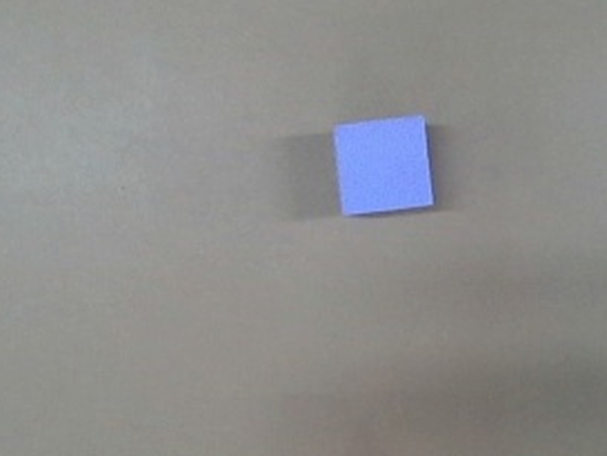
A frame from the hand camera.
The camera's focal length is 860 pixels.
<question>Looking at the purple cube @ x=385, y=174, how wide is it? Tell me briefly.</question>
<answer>Side to side, the width of the purple cube @ x=385, y=174 is about 6.0 cm.</answer>
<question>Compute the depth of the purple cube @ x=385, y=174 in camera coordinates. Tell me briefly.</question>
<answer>The purple cube @ x=385, y=174 appears at a camera distance of 57.9 cm.</answer>
